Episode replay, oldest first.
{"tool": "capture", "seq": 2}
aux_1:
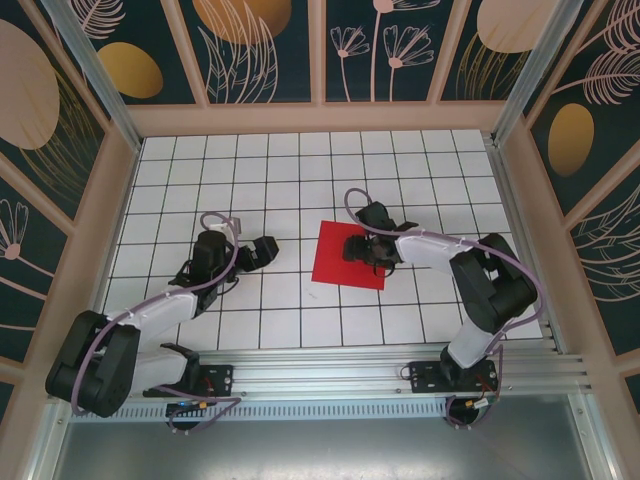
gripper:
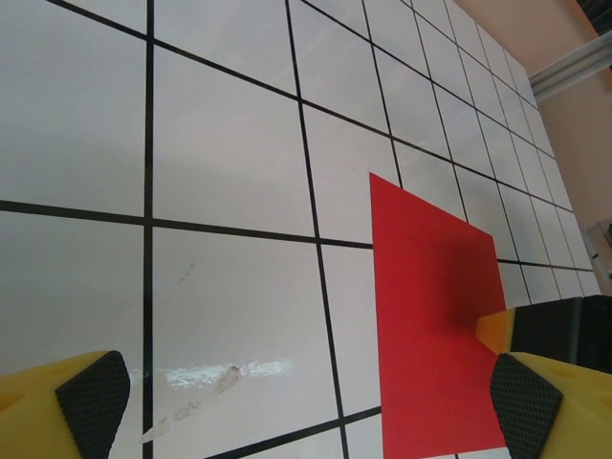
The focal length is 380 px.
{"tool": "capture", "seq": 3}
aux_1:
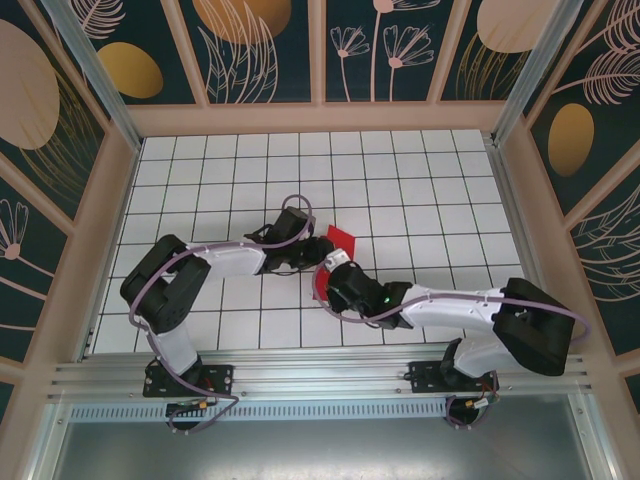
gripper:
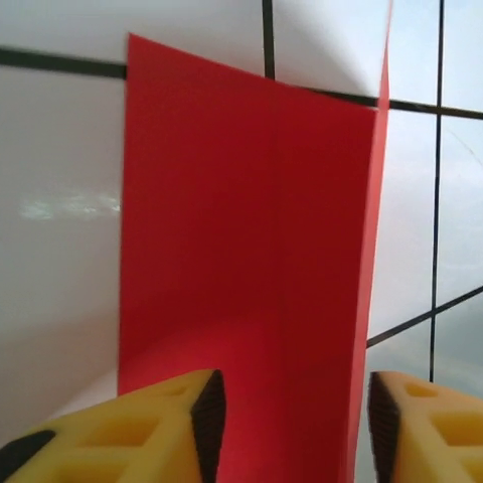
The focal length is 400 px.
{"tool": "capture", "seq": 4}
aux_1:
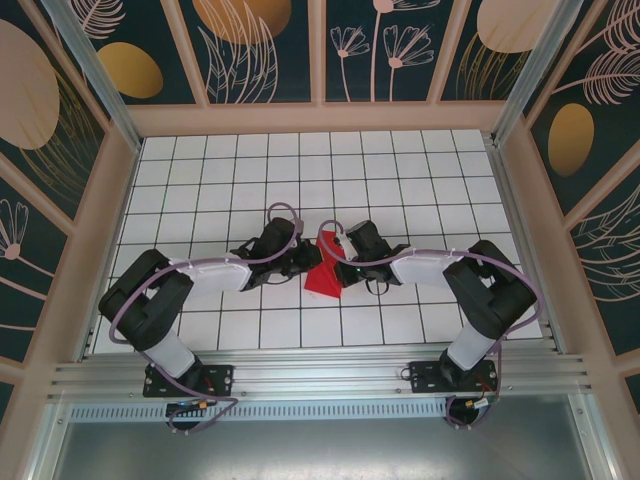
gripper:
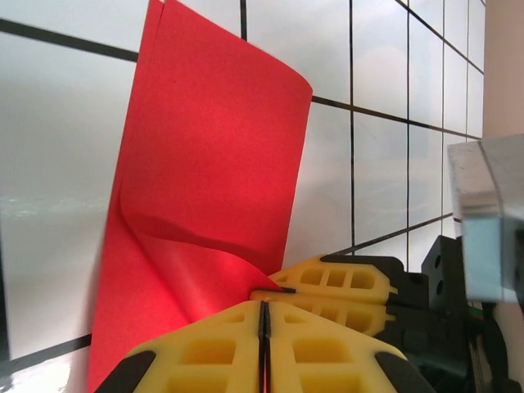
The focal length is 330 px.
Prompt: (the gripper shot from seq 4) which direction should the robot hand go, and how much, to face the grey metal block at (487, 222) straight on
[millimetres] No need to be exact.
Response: Right by 56 millimetres, up by 31 millimetres

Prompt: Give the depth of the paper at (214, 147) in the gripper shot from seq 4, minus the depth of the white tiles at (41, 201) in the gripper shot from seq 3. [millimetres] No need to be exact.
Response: 57 millimetres

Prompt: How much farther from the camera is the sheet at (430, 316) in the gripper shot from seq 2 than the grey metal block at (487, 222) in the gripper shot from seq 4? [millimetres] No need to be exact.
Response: 197 millimetres

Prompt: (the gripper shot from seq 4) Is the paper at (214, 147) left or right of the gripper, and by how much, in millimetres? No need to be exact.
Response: Left by 23 millimetres

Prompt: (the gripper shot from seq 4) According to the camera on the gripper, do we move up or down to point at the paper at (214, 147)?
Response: Up

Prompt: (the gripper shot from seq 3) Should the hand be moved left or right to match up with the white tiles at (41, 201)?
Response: Left

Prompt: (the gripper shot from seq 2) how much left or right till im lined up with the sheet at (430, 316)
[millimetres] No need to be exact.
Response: Right by 91 millimetres

